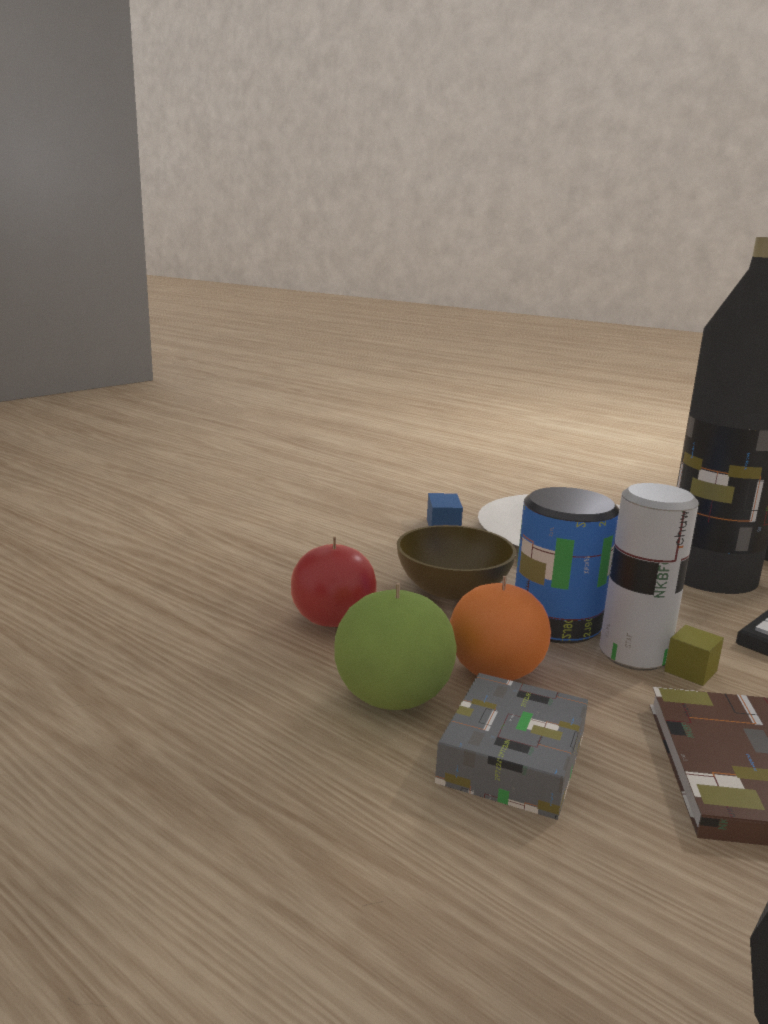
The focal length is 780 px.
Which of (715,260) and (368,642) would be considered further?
(715,260)

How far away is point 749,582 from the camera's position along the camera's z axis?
72.6 cm

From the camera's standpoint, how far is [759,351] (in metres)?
0.652

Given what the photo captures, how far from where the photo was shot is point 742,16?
2510mm

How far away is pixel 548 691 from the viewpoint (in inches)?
19.87

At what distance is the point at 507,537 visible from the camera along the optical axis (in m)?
0.801

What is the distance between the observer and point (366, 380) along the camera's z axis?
168.2cm

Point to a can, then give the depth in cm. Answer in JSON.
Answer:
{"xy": [647, 574], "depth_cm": 56.1}

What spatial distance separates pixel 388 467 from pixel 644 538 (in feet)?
1.813

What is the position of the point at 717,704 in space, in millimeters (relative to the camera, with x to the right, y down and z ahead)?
(223, 129, 523)

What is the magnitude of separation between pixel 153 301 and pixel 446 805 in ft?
10.033

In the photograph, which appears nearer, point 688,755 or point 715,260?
point 688,755

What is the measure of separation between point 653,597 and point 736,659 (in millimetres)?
107

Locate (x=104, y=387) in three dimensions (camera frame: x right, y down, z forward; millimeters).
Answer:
(-539, -240, 1510)

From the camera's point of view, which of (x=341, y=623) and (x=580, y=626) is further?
(x=580, y=626)

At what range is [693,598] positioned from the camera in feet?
2.339

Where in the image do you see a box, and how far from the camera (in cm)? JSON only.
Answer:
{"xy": [513, 744], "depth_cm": 45.1}

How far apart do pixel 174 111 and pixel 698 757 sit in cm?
461.1

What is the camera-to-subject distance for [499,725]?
1.535 ft
